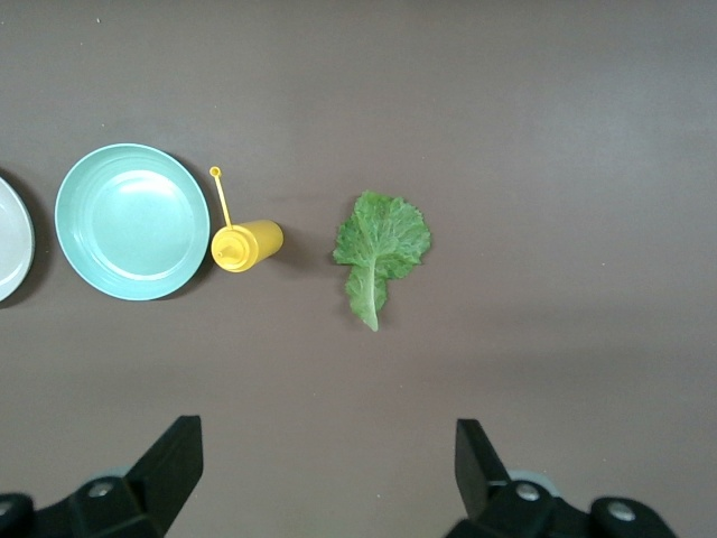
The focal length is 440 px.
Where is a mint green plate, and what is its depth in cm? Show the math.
Pixel: (130, 207)
Edges: (132, 144), (132, 299)
Size in pixels = 299 − 144 = 155 px
Physical size ≈ 19.9 cm
Depth = focal length × physical size / size in pixels = 440 × 19.9 / 155 = 56.5 cm
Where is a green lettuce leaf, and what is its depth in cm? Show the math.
Pixel: (384, 240)
Edges: (348, 294), (406, 203)
Size in pixels = √((406 − 348)² + (294 − 203)²) = 108 px
Physical size ≈ 13.8 cm
Depth = focal length × physical size / size in pixels = 440 × 13.8 / 108 = 56.2 cm
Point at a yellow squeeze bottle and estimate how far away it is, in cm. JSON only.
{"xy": [240, 246], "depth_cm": 42.1}
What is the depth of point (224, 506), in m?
0.632
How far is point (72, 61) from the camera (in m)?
0.545
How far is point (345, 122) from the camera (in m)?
0.549
